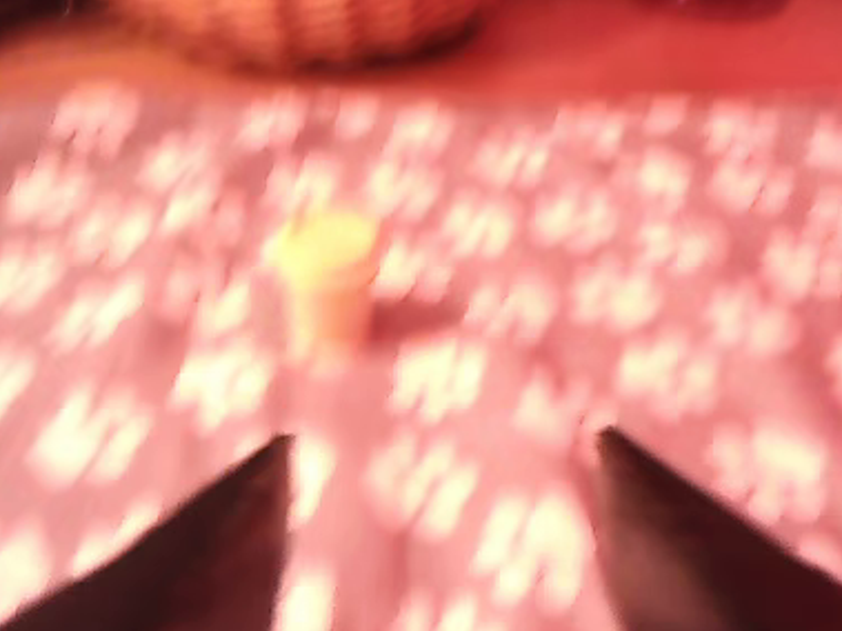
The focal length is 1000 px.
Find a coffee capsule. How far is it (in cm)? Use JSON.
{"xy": [325, 281], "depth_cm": 30.8}
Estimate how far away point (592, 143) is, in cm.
44.6
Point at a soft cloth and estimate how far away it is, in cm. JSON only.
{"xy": [796, 323], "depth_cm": 34.9}
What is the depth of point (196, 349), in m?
0.337
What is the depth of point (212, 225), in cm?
39.1
